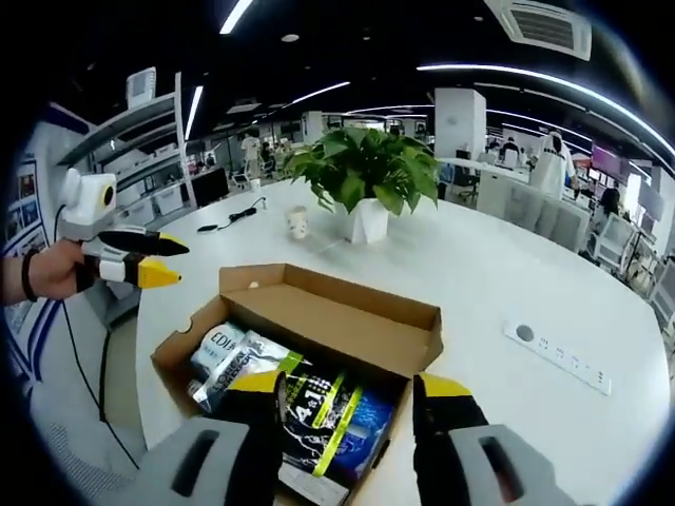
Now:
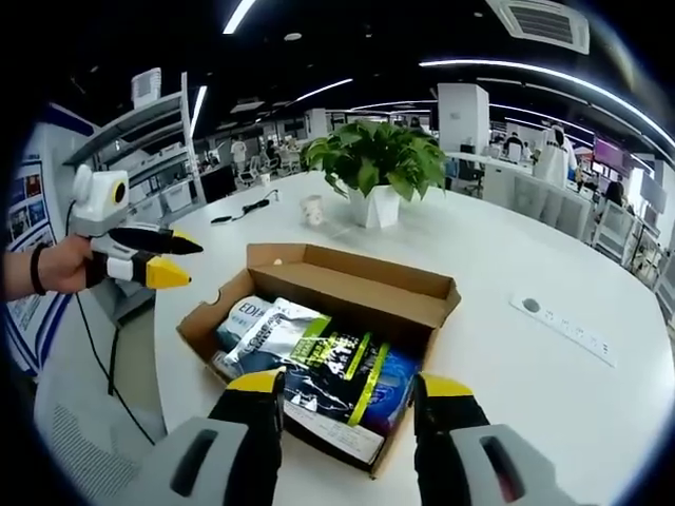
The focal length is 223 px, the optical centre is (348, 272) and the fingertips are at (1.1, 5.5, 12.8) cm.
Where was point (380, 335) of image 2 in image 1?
[354, 377]
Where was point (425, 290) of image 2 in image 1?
[409, 320]
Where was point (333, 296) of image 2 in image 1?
[305, 333]
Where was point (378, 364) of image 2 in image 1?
[348, 411]
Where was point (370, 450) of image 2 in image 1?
[334, 501]
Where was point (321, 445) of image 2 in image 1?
[286, 490]
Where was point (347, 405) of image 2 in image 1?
[313, 454]
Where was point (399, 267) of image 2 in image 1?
[381, 294]
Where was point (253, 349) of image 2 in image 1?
[221, 387]
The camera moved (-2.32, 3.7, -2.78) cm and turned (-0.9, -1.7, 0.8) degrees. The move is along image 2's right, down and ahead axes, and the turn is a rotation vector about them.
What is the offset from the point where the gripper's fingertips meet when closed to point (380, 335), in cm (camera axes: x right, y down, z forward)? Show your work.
Same point in image 1: (354, 377)
Lens distortion: too large to triangulate
Depth by eye ≈ 24.6 cm
Right of the camera ≈ 3.7 cm
Down from the camera ≈ 7.3 cm
From the fingertips = (right, down, depth) - fingertips = (3.7, 7.3, 24.6) - (1.1, 5.5, 12.8) = (2.6, 1.8, 11.8) cm
Would the fingertips close on that exact spot? no
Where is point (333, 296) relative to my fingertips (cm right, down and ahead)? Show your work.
Same point in image 1: (305, 333)
Lens distortion: too large to triangulate
Depth by eye ≈ 26.0 cm
Right of the camera = (x - centre x) * depth / focal length = (333 - 348) * 26.0 / 223 = -1.7 cm
Down from the camera = (y - centre y) * depth / focal length = (296 - 272) * 26.0 / 223 = 2.8 cm
From the fingertips = (right, down, depth) - fingertips = (-1.7, 2.8, 26.0) - (1.1, 5.5, 12.8) = (-2.8, -2.7, 13.2) cm
Would the fingertips close on that exact spot? no
